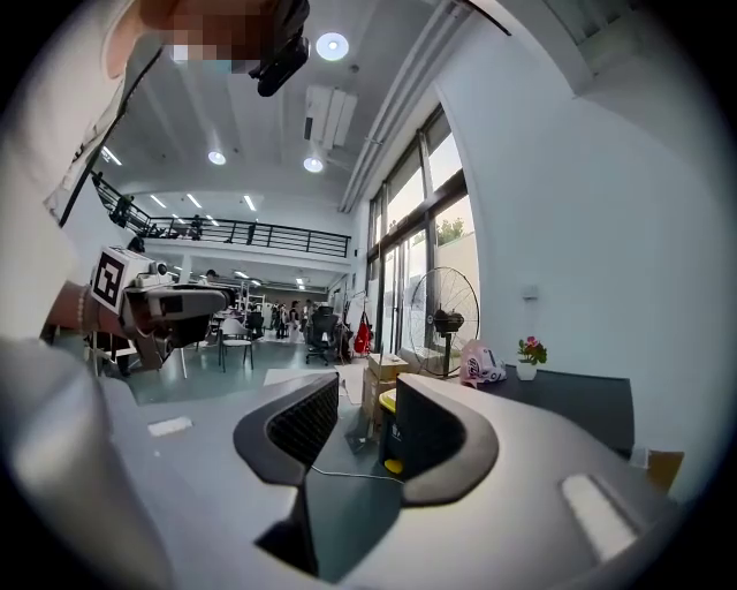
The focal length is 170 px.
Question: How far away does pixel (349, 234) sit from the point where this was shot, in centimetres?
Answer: 549.5 cm

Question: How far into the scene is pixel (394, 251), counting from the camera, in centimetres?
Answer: 324.7 cm

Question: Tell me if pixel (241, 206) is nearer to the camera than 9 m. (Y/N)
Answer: Y

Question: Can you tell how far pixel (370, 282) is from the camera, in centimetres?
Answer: 430.2 cm

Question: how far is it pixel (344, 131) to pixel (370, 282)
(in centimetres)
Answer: 365.8 cm

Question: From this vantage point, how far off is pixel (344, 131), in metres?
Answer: 3.123 m

